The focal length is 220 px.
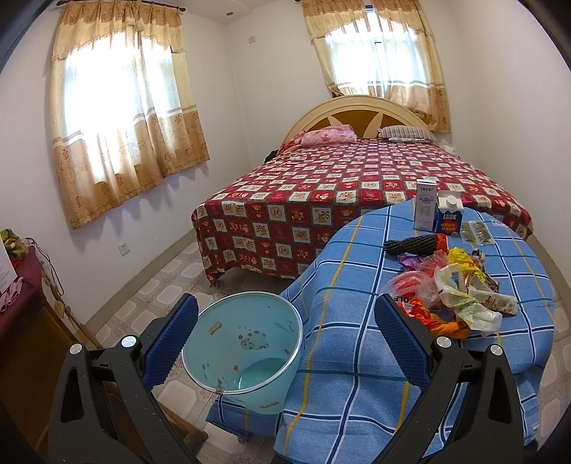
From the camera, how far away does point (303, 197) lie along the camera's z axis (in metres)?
0.898

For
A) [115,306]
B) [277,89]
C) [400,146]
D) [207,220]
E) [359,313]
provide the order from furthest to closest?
[277,89]
[400,146]
[115,306]
[207,220]
[359,313]

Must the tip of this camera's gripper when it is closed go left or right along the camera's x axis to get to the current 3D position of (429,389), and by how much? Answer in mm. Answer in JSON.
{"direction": "right", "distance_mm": 44}

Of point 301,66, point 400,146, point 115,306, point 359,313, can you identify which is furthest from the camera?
point 301,66

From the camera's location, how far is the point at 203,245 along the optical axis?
4.033 feet

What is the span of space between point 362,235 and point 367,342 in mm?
311

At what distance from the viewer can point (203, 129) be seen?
6.991 feet

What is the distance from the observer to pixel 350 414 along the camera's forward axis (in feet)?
0.691

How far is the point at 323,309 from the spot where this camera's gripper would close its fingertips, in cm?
26.5

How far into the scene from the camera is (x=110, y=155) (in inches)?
44.56

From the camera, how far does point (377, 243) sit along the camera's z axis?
49.7 centimetres

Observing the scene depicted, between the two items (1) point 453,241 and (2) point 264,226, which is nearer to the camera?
(1) point 453,241

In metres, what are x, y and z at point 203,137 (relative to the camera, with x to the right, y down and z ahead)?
(-0.855, -1.005, 2.004)

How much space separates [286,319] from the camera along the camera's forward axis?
0.420 m

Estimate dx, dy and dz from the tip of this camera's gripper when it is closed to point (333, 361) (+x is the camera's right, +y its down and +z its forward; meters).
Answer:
(0.072, 0.156, 0.156)

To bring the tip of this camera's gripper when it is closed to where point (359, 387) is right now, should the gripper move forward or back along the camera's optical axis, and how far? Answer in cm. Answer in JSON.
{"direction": "forward", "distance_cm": 11.1}

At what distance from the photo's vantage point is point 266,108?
2.660m

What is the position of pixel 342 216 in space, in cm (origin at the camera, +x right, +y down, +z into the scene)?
(22.2, -7.4, 85.6)

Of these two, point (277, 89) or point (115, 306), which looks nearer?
point (115, 306)

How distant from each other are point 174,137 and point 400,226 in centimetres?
199.8

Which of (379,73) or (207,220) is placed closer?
(207,220)

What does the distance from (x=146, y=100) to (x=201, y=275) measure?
1534 mm

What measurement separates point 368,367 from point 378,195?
0.683 meters

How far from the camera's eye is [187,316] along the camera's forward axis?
0.318 feet

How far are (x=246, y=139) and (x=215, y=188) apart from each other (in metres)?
0.988

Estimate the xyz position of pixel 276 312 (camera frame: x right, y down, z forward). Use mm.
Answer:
(-20, 161, 436)

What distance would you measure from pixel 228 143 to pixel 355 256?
2.576 meters
